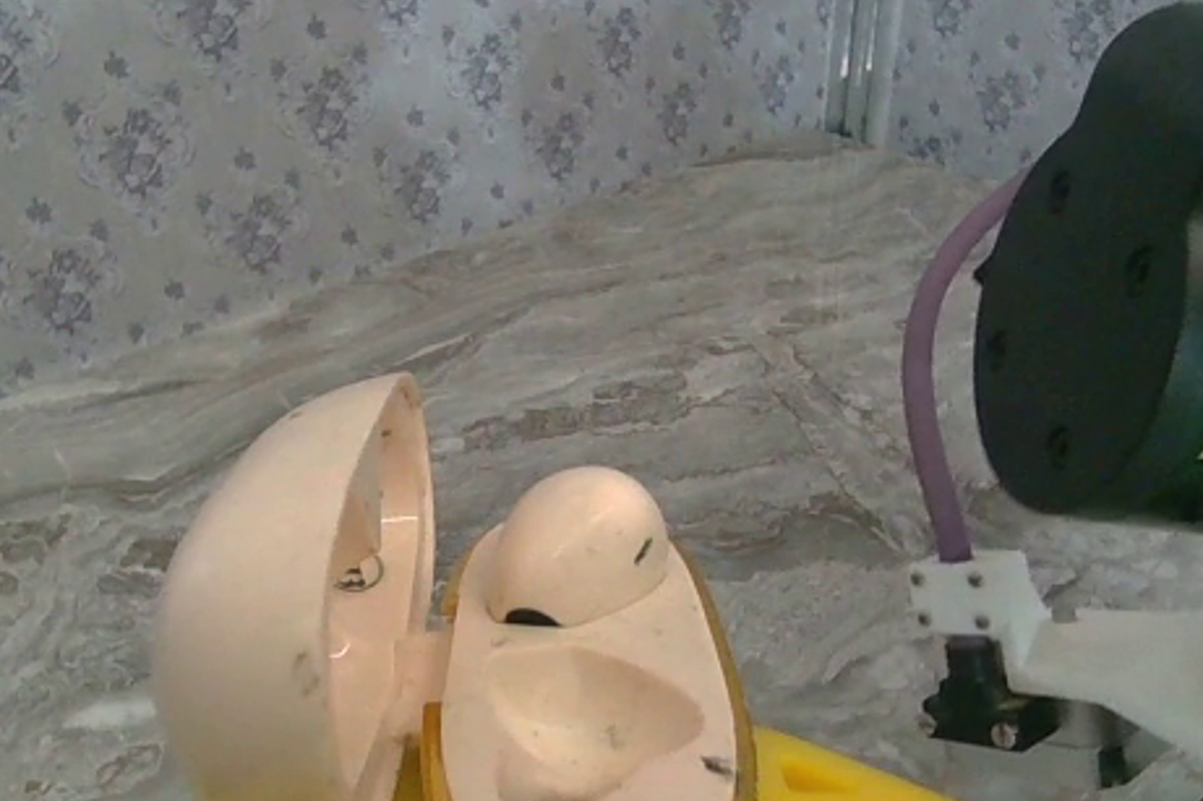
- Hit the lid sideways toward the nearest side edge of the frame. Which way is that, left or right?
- left
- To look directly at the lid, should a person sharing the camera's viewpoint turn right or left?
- left
